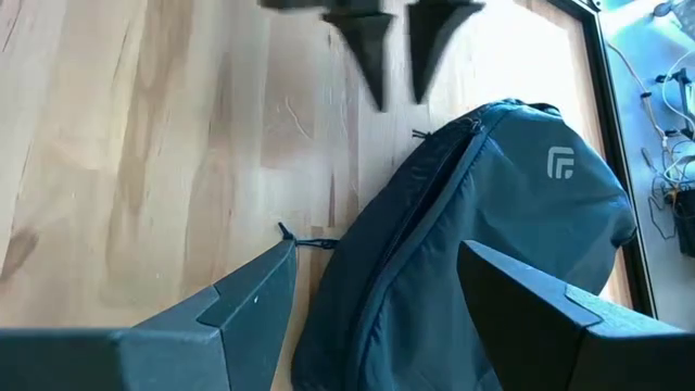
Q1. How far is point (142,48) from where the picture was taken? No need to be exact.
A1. 238 mm

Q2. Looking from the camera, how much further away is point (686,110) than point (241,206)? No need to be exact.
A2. 2847 mm

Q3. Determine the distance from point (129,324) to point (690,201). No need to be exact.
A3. 3579 mm

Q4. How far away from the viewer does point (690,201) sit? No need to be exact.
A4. 2585 mm

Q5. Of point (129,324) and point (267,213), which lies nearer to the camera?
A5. Point (129,324)

